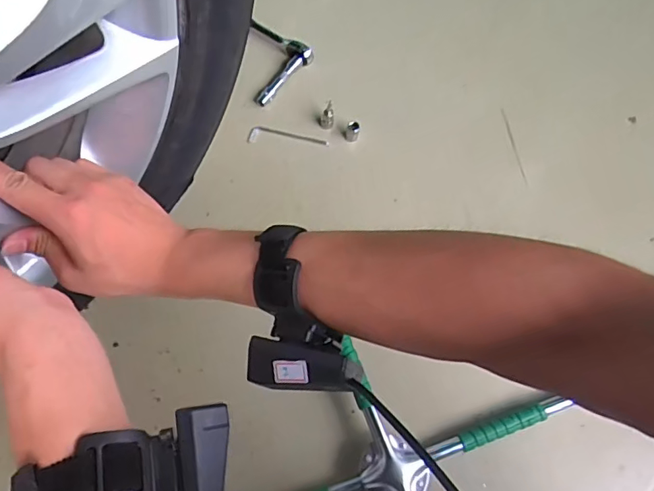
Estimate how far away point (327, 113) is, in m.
0.677
